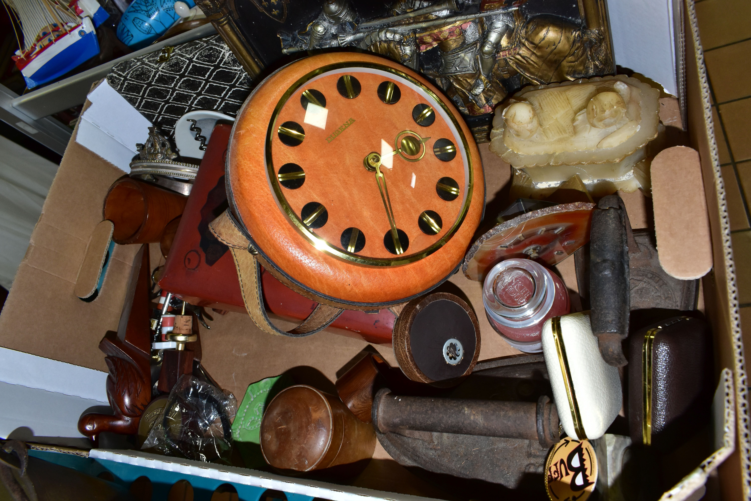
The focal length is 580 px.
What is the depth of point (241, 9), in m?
0.478
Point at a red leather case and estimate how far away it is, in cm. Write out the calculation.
Pixel: (215, 263)
Edge pixels: (184, 216), (389, 342)
Span in pixels = √((389 - 184)² + (342 - 216)²) = 241 px
Real span ≈ 23.0 cm
Depth = focal length × real span / span in pixels = 580 × 23.0 / 241 = 55.4 cm
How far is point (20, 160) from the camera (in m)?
0.791
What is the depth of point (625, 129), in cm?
43.9
